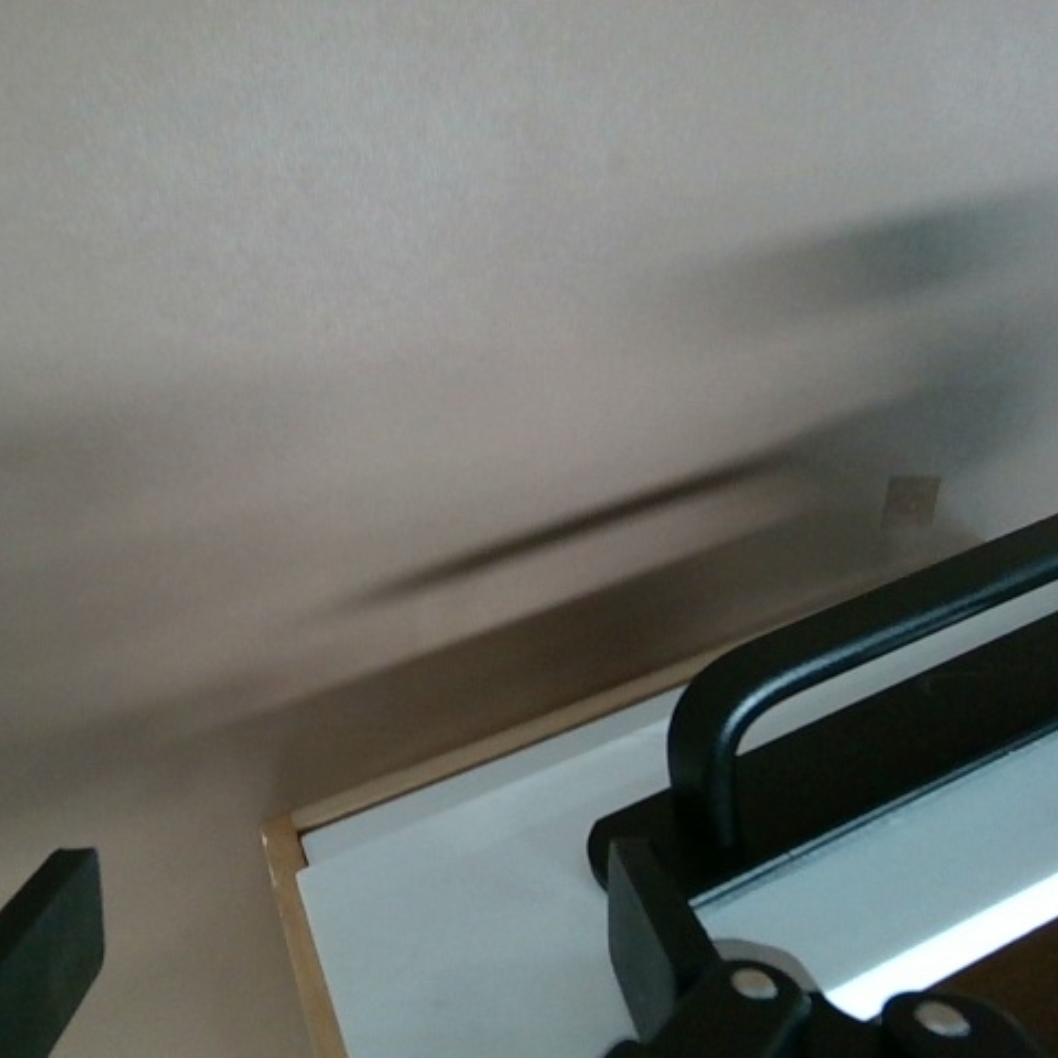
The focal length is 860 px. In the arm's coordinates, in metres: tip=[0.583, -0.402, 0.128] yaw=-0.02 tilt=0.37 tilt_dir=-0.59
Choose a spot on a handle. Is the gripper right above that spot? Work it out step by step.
Handle: pixel (843, 660)
Where the gripper would land: (255, 622)
Gap right in the image ~ 0.113 m
Gap up in the image ~ 0.025 m, after correcting for the viewing angle (in raw pixels, the point is below the landing spot)
Image right, in the arm's axes = (cos(yaw), sin(yaw)) = (cos(-0.02), sin(-0.02)) = (1.000, -0.020)
Image up, in the arm's axes = (-sin(yaw), cos(yaw)) = (0.020, 1.000)
Move = gap right * image right + gap up * image up = 0.113 * (1.000, -0.020) + 0.025 * (0.020, 1.000) = (0.114, 0.023) m
New position = tip + move = (0.583, -0.402) + (0.114, 0.023) = (0.697, -0.379) m
Distance to move = sqrt(0.114**2 + 0.023**2) = 0.116 m
Lined up (within 0.02 m)? 0.116 >= 0.02, so no
